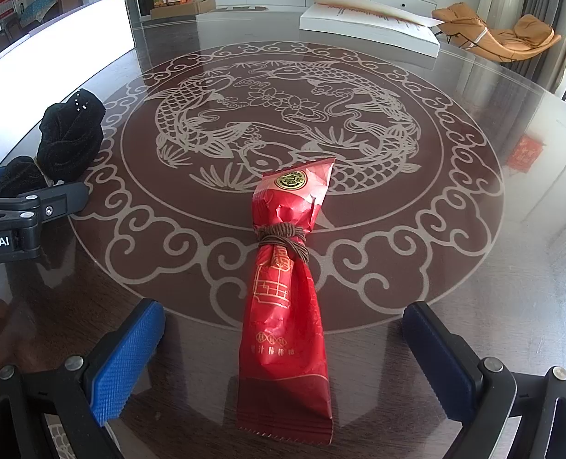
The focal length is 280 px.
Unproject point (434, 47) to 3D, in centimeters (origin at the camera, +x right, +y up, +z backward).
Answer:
(20.9, 24.8, -29.0)

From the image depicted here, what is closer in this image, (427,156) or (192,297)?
(192,297)

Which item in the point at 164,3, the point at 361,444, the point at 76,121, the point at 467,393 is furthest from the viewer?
the point at 164,3

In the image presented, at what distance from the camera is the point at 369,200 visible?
0.486ft

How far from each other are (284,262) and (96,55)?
0.390m

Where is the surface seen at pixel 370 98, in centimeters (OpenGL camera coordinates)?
(7.4, 11.0, -21.3)

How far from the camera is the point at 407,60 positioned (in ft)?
0.910

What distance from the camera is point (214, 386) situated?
0.096 meters

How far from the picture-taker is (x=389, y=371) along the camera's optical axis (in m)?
0.099

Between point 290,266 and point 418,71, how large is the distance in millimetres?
294

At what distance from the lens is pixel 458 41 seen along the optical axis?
4.259 ft

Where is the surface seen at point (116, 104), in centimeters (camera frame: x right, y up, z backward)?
(-15.9, 11.8, -21.7)

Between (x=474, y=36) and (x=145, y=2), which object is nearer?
(x=474, y=36)

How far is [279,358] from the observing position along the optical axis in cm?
7.8

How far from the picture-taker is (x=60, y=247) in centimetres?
13.0

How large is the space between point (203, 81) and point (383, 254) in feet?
0.712

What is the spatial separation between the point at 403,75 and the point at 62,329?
35.0cm

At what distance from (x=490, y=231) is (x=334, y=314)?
110 millimetres

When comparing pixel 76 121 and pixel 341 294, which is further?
pixel 76 121

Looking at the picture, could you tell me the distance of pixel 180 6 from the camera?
6.486 ft

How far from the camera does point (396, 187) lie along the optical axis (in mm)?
154

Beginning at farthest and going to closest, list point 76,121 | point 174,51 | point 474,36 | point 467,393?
1. point 474,36
2. point 174,51
3. point 76,121
4. point 467,393

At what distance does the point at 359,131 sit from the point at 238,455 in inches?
7.77
